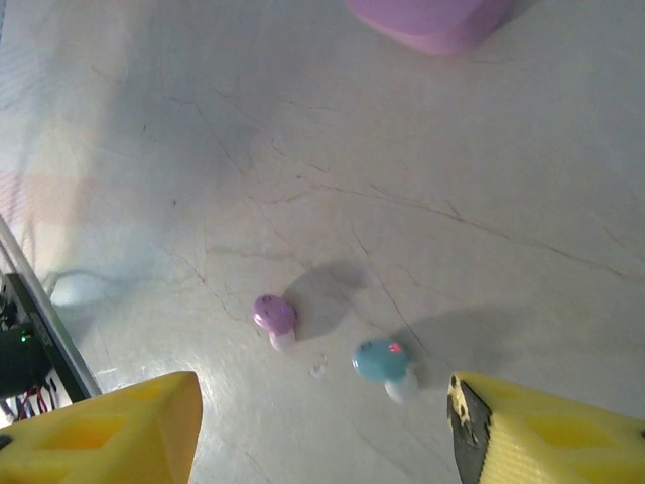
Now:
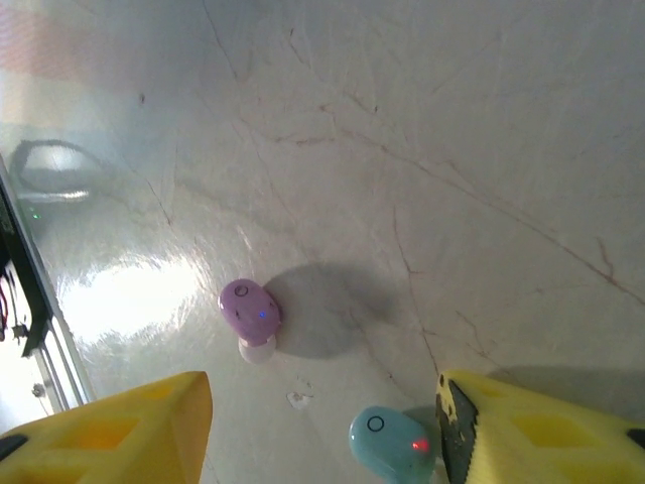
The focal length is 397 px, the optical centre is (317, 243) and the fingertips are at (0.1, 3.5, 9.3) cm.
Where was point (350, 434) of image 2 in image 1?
[353, 363]
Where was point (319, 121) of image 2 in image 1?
[298, 184]
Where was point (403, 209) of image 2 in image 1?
[354, 218]
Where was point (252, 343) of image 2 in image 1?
[280, 332]
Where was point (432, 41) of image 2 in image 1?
[350, 129]
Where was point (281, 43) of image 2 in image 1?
[268, 148]
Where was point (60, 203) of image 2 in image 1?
[102, 301]
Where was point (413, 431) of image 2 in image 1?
[389, 341]
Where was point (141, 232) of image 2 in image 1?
[180, 297]
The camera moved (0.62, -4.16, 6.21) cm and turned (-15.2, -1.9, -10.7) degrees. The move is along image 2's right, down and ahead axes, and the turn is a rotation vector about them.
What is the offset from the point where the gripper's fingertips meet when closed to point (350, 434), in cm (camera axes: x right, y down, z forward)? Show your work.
Same point in image 1: (353, 363)
Lens distortion: small
With the camera's turn undone = (353, 363) rotated by (15.2, 1.9, 10.7) degrees = (352, 260)
Shift in y = 260 - 434 = -174 px
Pixels from centre = 260 - 243 = 17 px
Depth = (focal length * move down - pixels from centre * move ahead) / shift = (397 * (-4.16) - 17 * 6.21) / (-174) = (-1651.52 - 105.57) / (-174) = -1757.09 / (-174) = 10.1 cm
Right of the camera = (x - centre x) * depth / focal length = (350 - 317) * 10.1 / 397 = 0.8 cm
Down from the camera = (y - centre y) * depth / focal length = (434 - 243) * 10.1 / 397 = 4.9 cm
From the fingertips = (right, down, depth) - fingertips = (0.8, 4.9, 10.1) - (0.1, 3.5, 9.3) = (0.7, 1.4, 0.8) cm
Would the fingertips close on that exact spot? maybe
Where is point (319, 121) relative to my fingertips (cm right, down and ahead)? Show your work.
Same point in image 1: (298, 184)
Lens distortion: small
With the camera's turn undone = (298, 184) rotated by (15.2, 1.9, 10.7) degrees = (333, 68)
Shift in y = 68 - 121 = -53 px
Pixels from centre = 68 - 243 = -175 px
Depth = (focal length * move down - pixels from centre * move ahead) / shift = (397 * (-4.16) - (-175) * 6.21) / (-53) = (-1651.52 - (-1086.75)) / (-53) = -564.77 / (-53) = 10.7 cm
Right of the camera = (x - centre x) * depth / focal length = (319 - 317) * 10.7 / 397 = 0.1 cm
Down from the camera = (y - centre y) * depth / focal length = (121 - 243) * 10.7 / 397 = -3.3 cm
From the fingertips = (right, down, depth) - fingertips = (0.1, -3.3, 10.7) - (0.1, 3.5, 9.3) = (0.0, -6.8, 1.4) cm
Would the fingertips close on that exact spot? no
